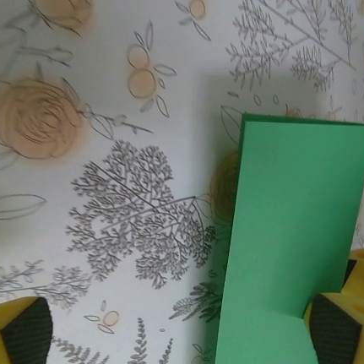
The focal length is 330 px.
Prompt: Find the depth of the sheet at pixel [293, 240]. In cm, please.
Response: 16.1 centimeters

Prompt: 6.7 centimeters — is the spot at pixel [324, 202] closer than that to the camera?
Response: No

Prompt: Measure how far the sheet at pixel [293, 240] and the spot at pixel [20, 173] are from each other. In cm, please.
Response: 12.5 centimeters

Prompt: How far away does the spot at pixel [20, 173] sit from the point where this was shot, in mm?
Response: 110 millimeters

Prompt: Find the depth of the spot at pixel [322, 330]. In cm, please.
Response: 8.6 centimeters

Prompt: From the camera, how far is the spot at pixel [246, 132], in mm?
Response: 139 millimeters

